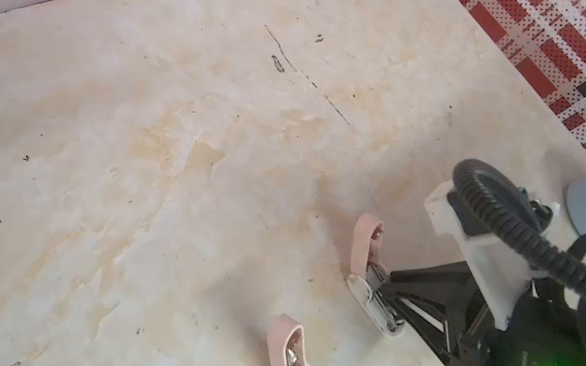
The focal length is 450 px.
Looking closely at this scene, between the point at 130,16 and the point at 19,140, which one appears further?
the point at 130,16

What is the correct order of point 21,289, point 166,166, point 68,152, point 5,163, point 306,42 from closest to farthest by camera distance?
point 21,289 → point 5,163 → point 68,152 → point 166,166 → point 306,42

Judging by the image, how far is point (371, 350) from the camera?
1.367ft

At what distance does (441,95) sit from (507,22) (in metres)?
0.254

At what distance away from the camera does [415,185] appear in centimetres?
51.5

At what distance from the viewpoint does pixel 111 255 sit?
1.160ft

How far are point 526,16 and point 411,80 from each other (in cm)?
28.4

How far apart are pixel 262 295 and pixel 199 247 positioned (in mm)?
65

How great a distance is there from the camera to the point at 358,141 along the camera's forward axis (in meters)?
0.505

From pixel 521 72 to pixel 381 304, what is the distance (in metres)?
0.532

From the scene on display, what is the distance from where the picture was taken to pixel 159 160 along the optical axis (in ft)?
1.310

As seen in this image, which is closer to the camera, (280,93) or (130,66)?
(130,66)

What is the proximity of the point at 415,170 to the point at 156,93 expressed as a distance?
0.291m

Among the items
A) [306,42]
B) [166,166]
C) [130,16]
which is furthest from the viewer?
[306,42]

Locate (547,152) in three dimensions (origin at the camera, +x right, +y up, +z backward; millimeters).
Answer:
(348, 42, -641)

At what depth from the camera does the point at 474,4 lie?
762mm

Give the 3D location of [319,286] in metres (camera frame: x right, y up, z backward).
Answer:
(0.023, -0.083, -0.418)

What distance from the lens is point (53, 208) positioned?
13.70 inches

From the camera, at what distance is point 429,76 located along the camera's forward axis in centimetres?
60.2

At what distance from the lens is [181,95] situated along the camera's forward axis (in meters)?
0.433

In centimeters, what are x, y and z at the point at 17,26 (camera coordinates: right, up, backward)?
(-24.6, 13.1, -38.8)

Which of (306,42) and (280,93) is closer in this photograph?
(280,93)

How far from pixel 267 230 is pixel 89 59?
8.62 inches
